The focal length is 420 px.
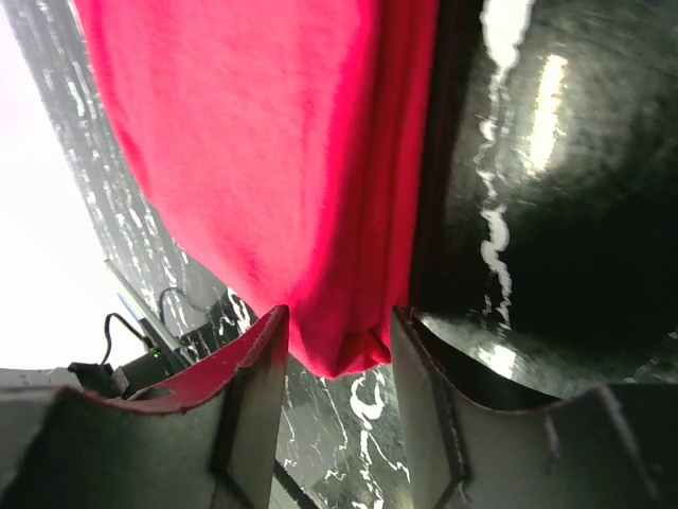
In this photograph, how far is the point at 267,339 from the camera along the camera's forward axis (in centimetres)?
10.7

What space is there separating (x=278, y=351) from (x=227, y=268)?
0.281 feet

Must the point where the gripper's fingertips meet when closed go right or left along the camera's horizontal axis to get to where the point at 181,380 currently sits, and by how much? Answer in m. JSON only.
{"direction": "left", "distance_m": 0.031}

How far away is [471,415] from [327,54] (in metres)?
0.090

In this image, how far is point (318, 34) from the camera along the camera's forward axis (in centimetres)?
10.5

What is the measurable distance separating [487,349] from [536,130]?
0.227 ft

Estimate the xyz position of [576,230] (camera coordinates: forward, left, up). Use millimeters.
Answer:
(96, -55, 7)

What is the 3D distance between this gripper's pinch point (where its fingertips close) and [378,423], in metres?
0.088

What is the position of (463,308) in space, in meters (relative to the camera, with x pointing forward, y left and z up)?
(0.133, -0.039, -0.016)

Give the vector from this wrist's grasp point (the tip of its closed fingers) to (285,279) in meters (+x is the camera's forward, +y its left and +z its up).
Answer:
(0.011, 0.020, 0.012)

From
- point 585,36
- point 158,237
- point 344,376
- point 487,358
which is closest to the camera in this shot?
point 585,36

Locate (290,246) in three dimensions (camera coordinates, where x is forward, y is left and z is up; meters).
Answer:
(0.152, 0.019, 0.005)

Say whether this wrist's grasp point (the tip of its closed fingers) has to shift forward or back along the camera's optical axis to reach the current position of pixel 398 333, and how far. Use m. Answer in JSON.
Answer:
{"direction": "back", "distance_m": 0.025}

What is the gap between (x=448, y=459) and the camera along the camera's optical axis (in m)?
0.067

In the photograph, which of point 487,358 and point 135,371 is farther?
point 135,371

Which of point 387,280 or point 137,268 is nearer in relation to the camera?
point 387,280

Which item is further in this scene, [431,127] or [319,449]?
[319,449]

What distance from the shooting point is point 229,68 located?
142mm

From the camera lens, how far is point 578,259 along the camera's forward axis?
0.324ft

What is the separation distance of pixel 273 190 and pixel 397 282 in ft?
0.181

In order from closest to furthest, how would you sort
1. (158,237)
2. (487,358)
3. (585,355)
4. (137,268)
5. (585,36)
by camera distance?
(585,36) → (585,355) → (487,358) → (158,237) → (137,268)

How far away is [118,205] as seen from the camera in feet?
1.596

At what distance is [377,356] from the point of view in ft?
0.509

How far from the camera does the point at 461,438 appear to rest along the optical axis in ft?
0.198

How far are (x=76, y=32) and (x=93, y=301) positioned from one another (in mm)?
603

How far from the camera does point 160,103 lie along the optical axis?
7.56 inches

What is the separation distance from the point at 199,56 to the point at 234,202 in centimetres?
5.6
